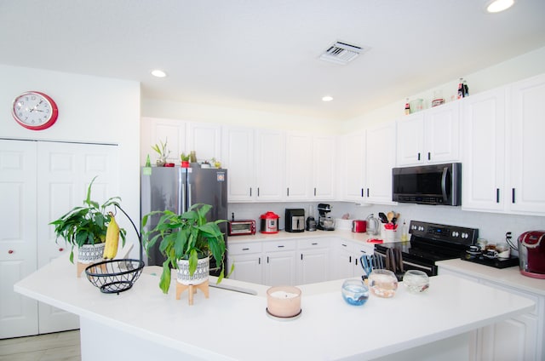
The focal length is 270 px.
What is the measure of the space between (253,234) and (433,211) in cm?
226

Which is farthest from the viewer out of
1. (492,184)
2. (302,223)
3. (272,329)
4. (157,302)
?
(302,223)

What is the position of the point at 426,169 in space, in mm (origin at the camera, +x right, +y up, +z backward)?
(1589, 119, -2742)

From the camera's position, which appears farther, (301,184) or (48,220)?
(301,184)

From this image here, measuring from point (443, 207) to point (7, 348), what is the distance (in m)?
4.57

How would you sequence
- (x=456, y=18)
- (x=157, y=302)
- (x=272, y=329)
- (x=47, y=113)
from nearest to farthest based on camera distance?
(x=272, y=329) → (x=157, y=302) → (x=456, y=18) → (x=47, y=113)

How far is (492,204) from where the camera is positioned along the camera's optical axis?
87.9 inches

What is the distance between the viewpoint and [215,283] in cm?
166

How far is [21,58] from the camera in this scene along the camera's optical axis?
2402 millimetres

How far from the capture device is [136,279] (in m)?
1.42

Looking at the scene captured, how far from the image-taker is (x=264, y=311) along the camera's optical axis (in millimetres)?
1147

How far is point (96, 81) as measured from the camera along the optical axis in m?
2.80

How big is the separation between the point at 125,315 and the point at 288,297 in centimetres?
68

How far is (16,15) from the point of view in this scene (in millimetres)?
1807

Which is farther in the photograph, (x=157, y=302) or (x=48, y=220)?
(x=48, y=220)

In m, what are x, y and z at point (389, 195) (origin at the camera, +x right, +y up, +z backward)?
(1.44, -0.18, -3.27)

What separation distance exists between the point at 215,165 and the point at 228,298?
7.15 ft

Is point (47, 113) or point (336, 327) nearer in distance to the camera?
point (336, 327)

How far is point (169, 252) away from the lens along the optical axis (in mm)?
1209

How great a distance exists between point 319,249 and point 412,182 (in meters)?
1.55

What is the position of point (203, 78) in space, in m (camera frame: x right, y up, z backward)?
(-0.73, 1.09, -2.84)

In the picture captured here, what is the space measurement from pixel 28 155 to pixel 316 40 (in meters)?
2.98

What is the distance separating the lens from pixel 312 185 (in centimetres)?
402
